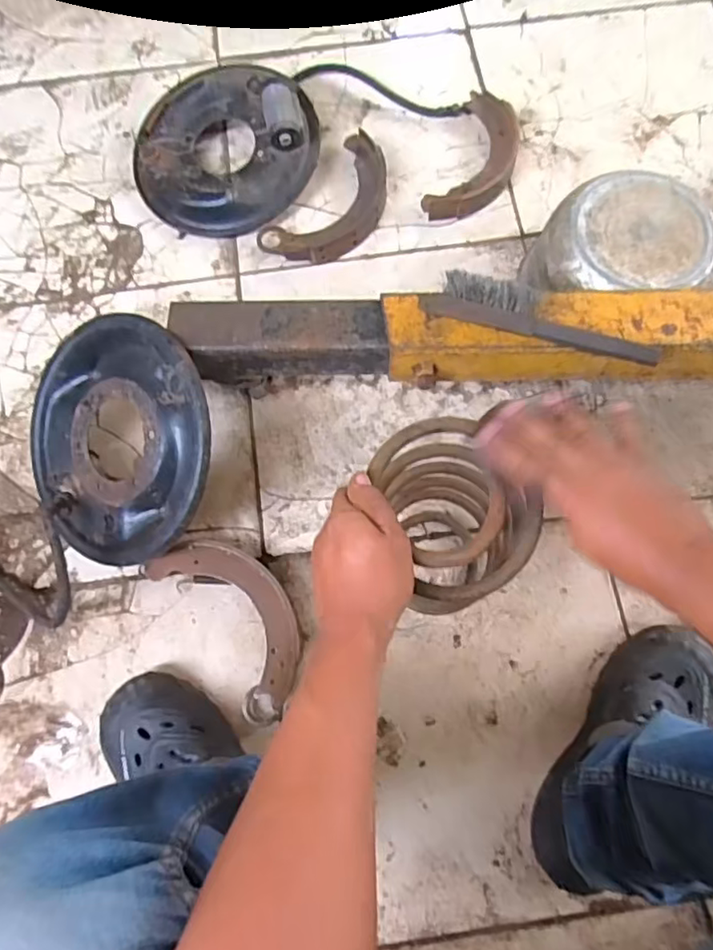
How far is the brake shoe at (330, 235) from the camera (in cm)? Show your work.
Opposite edges: (373, 141), (267, 254)
Real size across the line of sight ≈ 22.0 cm
Apparent size = sqrt((373 - 267)^2 + (254 - 141)^2) = 155 px
Focal length ≈ 600 px
Distance = focal length * real size / apparent size = 600 * 22.0 / 155 = 85.2 cm
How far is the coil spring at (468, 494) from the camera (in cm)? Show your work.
Opposite edges: (426, 419), (482, 599)
Real size across the line of sight ≈ 16.1 cm
Apparent size = sqrt((482 - 426)^2 + (599 - 419)^2) = 189 px
Distance = focal length * real size / apparent size = 600 * 16.1 / 189 = 51.1 cm
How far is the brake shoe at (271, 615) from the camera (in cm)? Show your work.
Opposite edges: (166, 553), (280, 718)
Real size across the line of sight ≈ 23.2 cm
Apparent size = sqrt((280 - 166)^2 + (718 - 553)^2) = 201 px
Distance = focal length * real size / apparent size = 600 * 23.2 / 201 = 69.3 cm
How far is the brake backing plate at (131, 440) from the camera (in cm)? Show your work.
Opposite edges: (120, 313), (120, 567)
Real size across the line of sight ≈ 28.5 cm
Apparent size = 567 - 313 = 254 px
Distance = focal length * real size / apparent size = 600 * 28.5 / 254 = 67.3 cm
